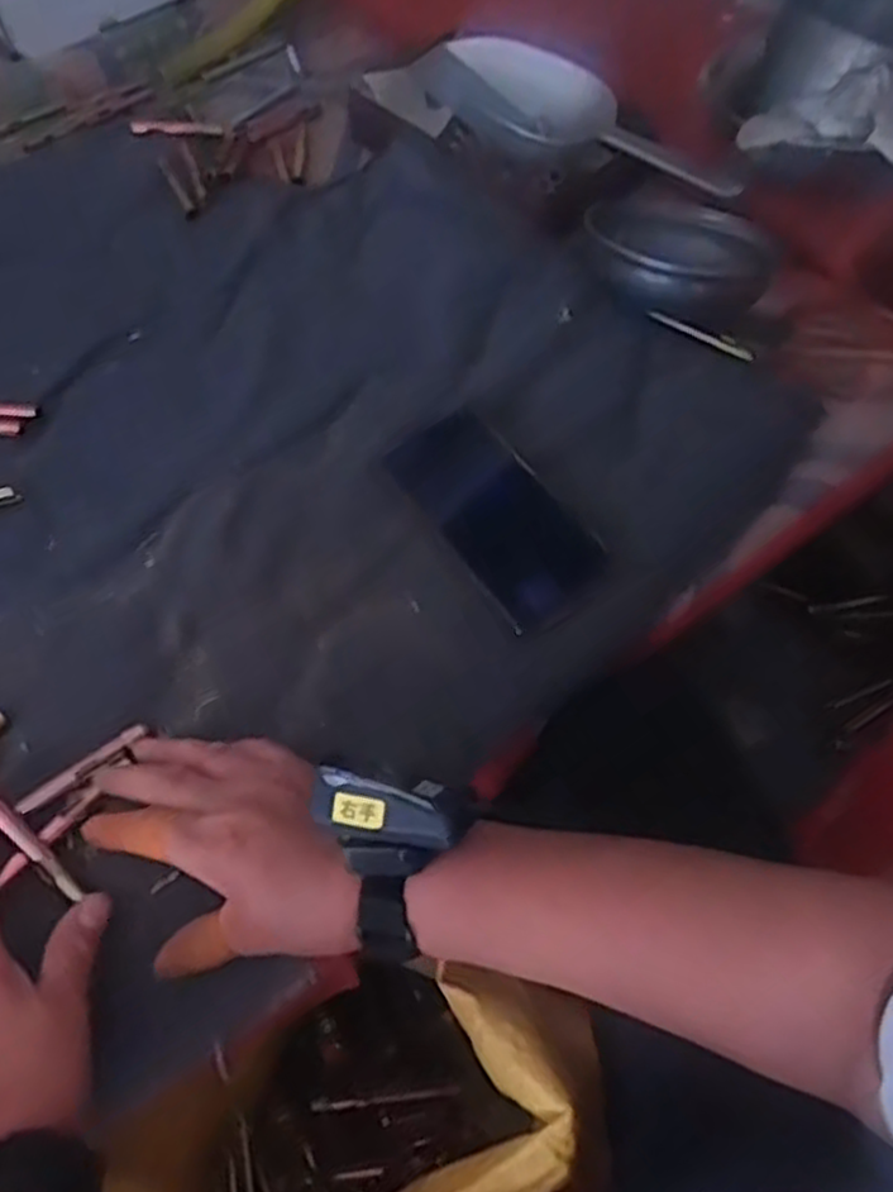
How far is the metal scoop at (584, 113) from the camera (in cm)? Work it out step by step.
Edges: (425, 54), (740, 194)
Physical size parallel to the image plane ≈ 29.1 cm
Size in the image = √((740 − 425)² + (194 − 54)²) = 345 px
Focal length ≈ 910 px
Distance from the camera = focal length × physical size / size in the image = 910 × 29.1 / 345 = 76.8 cm
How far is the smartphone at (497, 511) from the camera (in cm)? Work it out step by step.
Edges: (427, 427), (572, 608)
Physical size parallel to the image plane ≈ 14.4 cm
Size in the image = √((572 − 427)² + (608 − 427)²) = 232 px
Distance from the camera = focal length × physical size / size in the image = 910 × 14.4 / 232 = 56.5 cm
